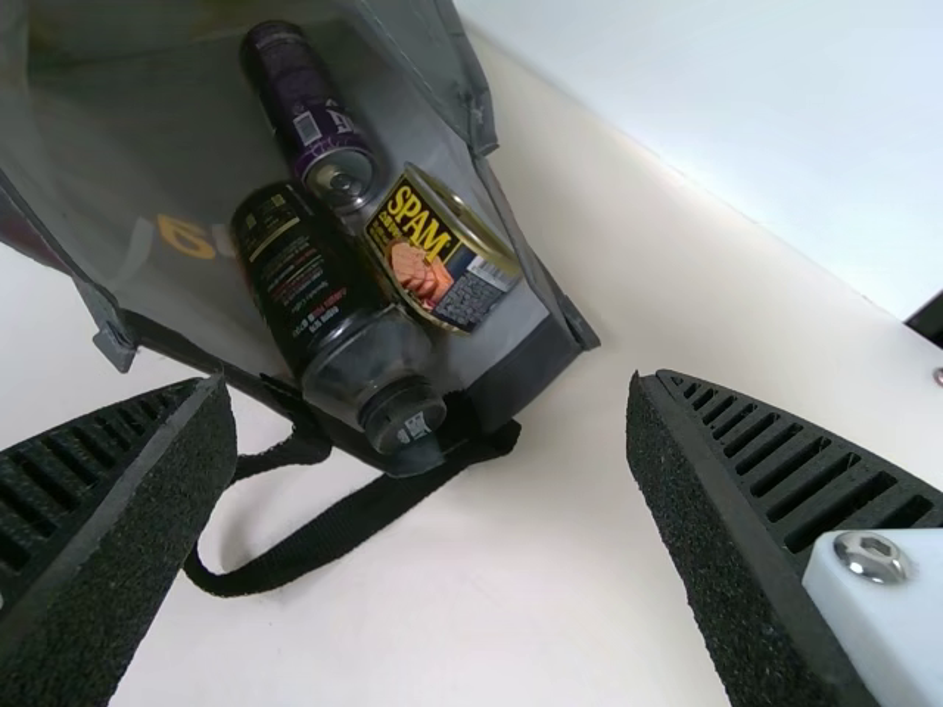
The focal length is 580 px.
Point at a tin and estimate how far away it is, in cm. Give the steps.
Position in the image: (447, 261)
Endpoints: (398, 289), (473, 214)
Apparent size = √((473 - 398)² + (289 - 214)²) = 106 px
True size ≈ 5.6 cm
Distance from the camera = focal length × true size / apparent size = 580 × 5.6 / 106 = 30.6 cm
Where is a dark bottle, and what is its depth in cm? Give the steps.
Position in the image: (351, 346)
Endpoints: (285, 357), (377, 285)
Apparent size = √((377 - 285)² + (357 - 285)²) = 117 px
True size ≈ 5.7 cm
Distance from the camera = focal length × true size / apparent size = 580 × 5.7 / 117 = 28.3 cm
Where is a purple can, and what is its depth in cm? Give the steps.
Position in the image: (329, 155)
Endpoints: (274, 135), (339, 99)
Apparent size = √((339 - 274)² + (135 - 99)²) = 74 px
True size ≈ 5.0 cm
Distance from the camera = focal length × true size / apparent size = 580 × 5.0 / 74 = 39.2 cm
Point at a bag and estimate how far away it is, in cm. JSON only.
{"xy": [136, 140], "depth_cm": 40.4}
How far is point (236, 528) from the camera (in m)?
0.293
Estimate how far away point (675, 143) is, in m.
0.413
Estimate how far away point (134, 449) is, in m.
0.087
